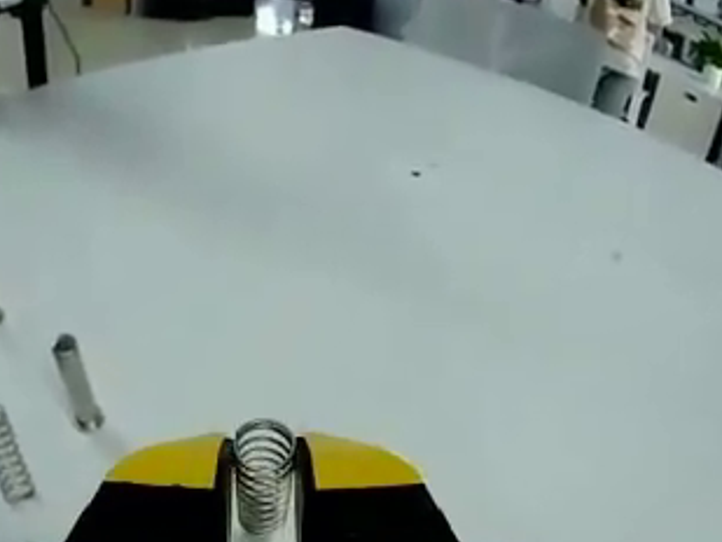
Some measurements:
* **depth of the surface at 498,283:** 37 cm.
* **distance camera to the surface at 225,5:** 462 cm.
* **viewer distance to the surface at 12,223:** 31 cm.
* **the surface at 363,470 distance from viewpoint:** 9 cm.
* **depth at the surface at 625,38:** 192 cm.
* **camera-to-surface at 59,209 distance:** 34 cm.
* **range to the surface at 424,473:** 24 cm.
